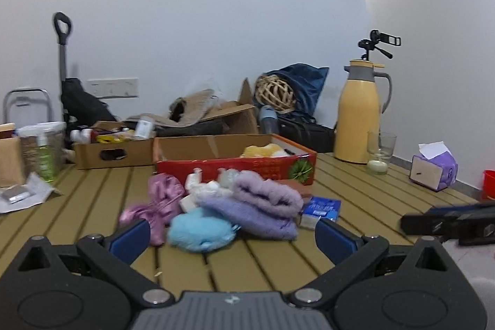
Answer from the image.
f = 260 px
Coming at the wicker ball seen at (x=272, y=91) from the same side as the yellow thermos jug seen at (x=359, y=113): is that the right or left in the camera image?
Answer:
right
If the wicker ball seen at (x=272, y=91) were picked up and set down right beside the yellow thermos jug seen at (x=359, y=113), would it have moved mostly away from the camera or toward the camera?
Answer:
toward the camera
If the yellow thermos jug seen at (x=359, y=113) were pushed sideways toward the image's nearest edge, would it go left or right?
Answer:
right
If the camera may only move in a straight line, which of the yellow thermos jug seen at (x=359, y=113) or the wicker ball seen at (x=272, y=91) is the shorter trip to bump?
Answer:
the yellow thermos jug
